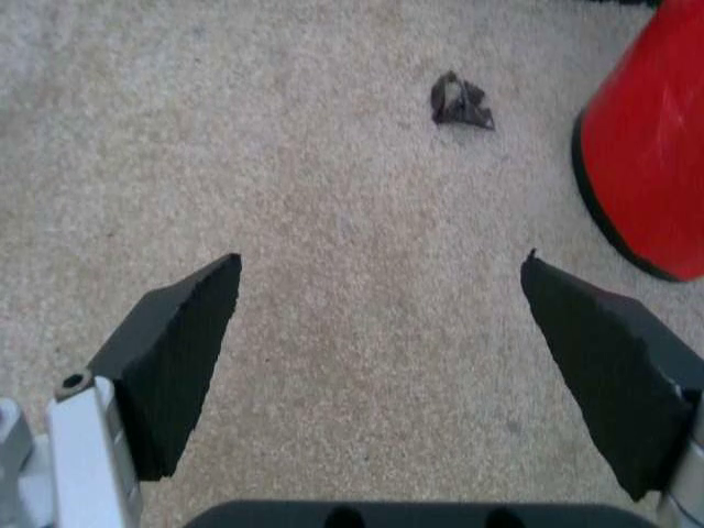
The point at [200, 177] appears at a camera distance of 30.5 cm.
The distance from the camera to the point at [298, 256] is 30.1 cm.
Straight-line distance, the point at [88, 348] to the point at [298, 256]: 15.9 cm.
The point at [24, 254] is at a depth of 26.4 cm.
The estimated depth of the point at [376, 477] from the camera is 26.4 cm.
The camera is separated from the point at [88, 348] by 25.3 cm.
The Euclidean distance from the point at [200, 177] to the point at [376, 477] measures 23.2 cm.
